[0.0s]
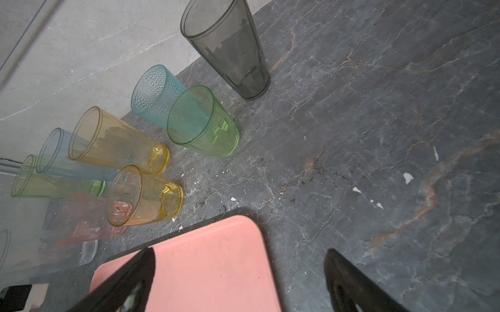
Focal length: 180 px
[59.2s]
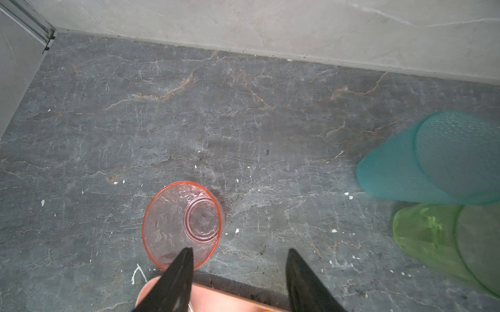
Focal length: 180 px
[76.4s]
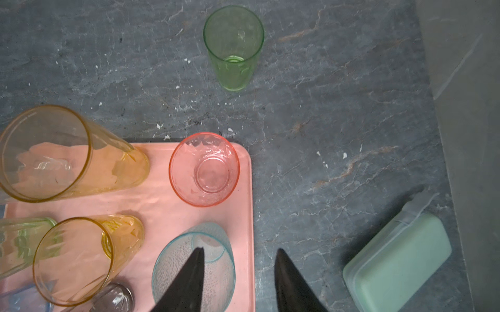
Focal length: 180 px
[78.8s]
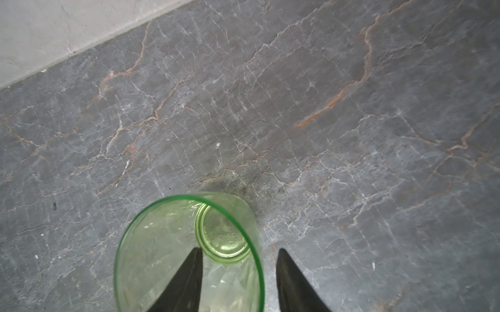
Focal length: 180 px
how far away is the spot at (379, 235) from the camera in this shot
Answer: approx. 6.1 inches
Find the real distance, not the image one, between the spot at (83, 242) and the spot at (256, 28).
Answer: approx. 12.0 inches
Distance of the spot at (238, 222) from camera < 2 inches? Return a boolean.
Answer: false
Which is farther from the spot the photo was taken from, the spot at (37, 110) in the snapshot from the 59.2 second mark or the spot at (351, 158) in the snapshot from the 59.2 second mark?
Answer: the spot at (37, 110) in the snapshot from the 59.2 second mark
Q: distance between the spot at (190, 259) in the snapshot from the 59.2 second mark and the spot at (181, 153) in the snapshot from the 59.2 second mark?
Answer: approx. 8.9 inches
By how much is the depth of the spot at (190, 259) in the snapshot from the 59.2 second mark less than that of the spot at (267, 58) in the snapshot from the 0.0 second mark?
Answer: 9.1 inches
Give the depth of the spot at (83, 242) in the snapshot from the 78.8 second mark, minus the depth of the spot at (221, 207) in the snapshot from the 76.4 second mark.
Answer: -3.1 inches
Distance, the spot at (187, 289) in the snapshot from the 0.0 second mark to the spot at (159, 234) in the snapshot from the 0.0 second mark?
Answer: approx. 4.2 inches
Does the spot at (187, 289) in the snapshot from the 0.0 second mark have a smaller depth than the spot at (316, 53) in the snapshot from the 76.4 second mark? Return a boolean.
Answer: true
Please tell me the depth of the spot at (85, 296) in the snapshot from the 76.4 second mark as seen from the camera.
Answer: approx. 7.1 inches
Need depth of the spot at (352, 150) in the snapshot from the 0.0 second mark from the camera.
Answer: approx. 8.4 inches
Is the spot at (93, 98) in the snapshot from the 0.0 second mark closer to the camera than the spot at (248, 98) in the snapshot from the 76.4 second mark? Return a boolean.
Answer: false
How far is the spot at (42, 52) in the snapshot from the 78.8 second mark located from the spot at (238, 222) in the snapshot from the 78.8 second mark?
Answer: approx. 13.4 inches
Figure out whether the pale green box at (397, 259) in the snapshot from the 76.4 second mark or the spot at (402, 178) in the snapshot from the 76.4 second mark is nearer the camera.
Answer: the pale green box at (397, 259) in the snapshot from the 76.4 second mark
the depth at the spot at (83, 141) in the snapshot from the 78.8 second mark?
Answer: approx. 8.6 inches
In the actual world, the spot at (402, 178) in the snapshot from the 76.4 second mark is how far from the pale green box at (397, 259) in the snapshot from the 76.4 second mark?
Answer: approx. 5.4 inches
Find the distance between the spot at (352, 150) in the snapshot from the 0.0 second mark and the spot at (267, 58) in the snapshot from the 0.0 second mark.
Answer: approx. 8.4 inches
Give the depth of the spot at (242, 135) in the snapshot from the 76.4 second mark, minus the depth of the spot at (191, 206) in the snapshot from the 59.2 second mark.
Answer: 1.7 inches
